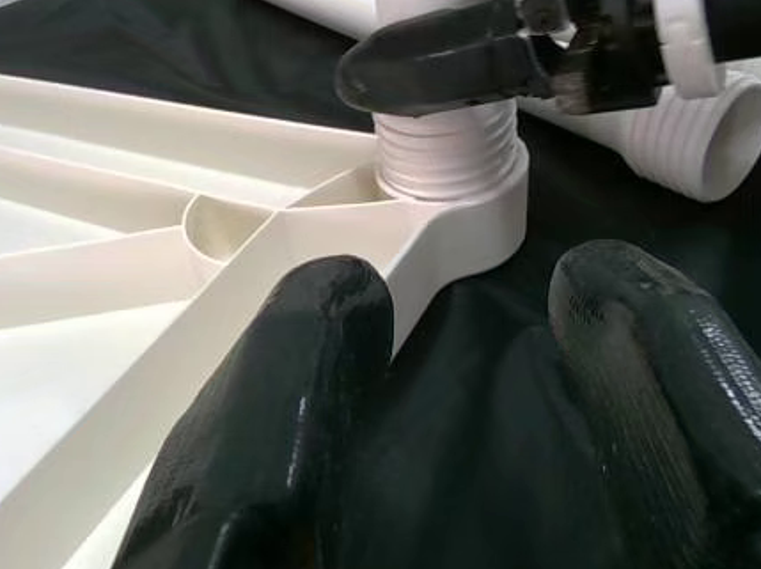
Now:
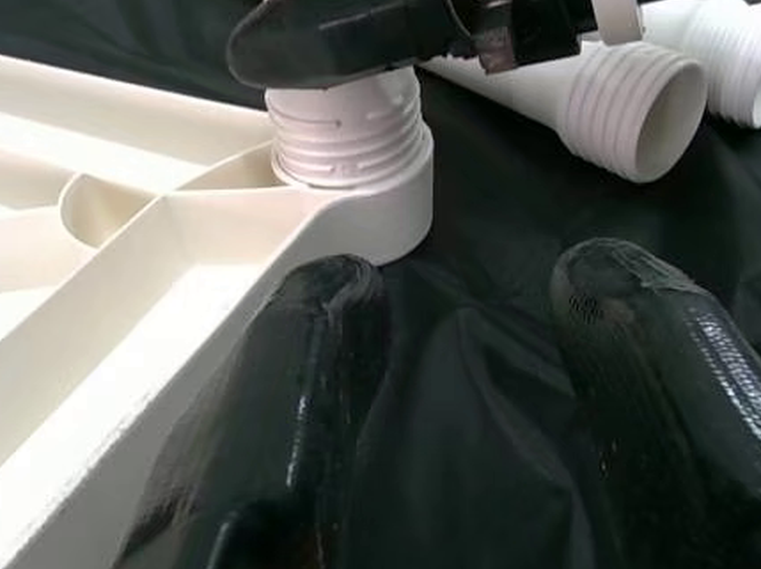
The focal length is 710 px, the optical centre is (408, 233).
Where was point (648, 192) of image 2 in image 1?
[715, 211]
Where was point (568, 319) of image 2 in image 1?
on the gripper
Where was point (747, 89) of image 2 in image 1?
out of view
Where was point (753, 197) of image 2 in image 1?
out of view
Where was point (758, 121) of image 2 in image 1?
out of view
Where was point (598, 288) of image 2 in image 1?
on the gripper
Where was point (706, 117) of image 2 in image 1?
out of view
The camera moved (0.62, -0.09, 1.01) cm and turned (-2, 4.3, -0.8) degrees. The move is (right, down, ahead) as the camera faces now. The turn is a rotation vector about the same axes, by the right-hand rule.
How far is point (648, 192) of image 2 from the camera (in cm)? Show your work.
Same point in image 1: (715, 211)
Lens distortion: small
With the camera's turn undone = (715, 211) rotated by (2, -4.3, 0.8) degrees = (654, 191)
Shift in x = 654 − 648 = 6 px, too small to triangulate
Depth ≈ 28.0 cm
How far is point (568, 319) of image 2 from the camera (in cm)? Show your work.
Same point in image 1: it moves with the camera, so can't triangulate
Depth ≈ 9.1 cm
